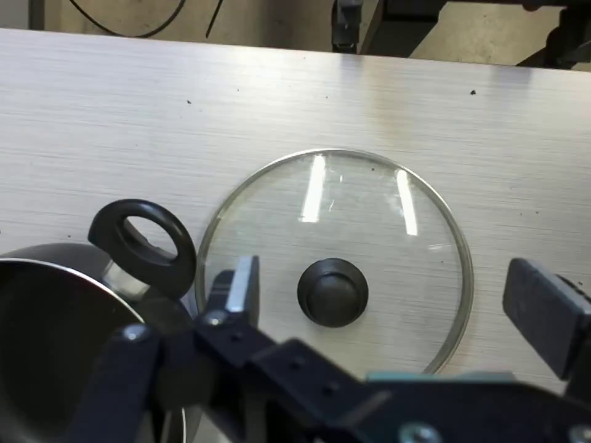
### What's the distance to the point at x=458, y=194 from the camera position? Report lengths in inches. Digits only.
16

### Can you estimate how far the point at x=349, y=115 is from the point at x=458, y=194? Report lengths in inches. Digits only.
5

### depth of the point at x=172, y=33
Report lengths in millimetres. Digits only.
1269

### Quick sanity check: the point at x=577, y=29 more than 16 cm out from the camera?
yes

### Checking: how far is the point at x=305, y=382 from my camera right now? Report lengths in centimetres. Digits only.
9

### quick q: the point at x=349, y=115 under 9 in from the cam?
no

